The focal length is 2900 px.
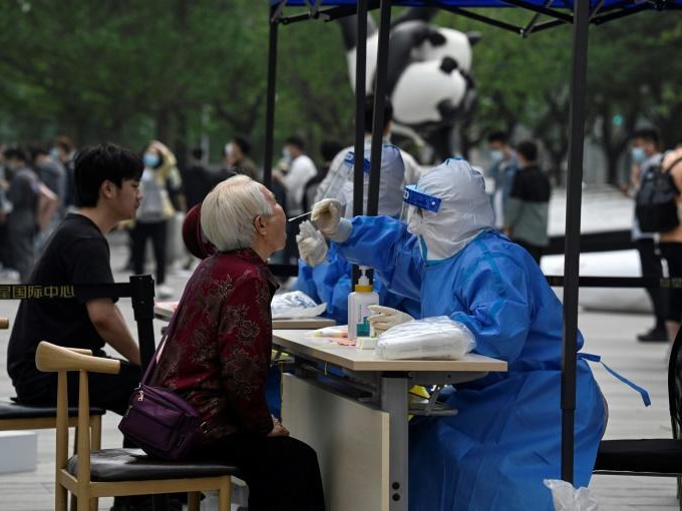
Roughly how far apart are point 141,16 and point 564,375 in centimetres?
6057

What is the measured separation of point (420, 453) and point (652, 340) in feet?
54.1

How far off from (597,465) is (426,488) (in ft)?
2.54

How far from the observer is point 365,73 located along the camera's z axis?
12453 mm

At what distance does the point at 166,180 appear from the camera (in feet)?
125

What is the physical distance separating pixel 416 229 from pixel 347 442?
1.35 meters

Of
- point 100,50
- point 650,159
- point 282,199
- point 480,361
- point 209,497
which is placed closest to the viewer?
point 480,361

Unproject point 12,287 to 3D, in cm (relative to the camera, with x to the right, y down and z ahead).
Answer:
(-130, 13, 1151)

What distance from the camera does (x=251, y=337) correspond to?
344 inches

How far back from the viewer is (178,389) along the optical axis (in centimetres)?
887

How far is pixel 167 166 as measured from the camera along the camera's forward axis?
35.6 meters

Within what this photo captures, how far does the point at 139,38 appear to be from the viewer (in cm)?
6812

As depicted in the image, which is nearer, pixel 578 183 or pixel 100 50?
pixel 578 183

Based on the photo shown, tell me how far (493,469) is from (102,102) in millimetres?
62981

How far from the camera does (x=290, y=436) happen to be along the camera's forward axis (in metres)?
9.89

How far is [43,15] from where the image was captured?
223ft

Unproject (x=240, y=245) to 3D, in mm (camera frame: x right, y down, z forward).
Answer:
(-315, -30, 9086)

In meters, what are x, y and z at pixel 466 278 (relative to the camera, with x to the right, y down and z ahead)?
(0.42, 0.08, 9.70)

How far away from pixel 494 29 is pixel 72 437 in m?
56.9

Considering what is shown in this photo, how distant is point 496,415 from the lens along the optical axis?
9563 mm

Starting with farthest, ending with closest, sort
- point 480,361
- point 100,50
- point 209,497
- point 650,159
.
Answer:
1. point 100,50
2. point 650,159
3. point 209,497
4. point 480,361

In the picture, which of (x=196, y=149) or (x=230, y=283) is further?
(x=196, y=149)
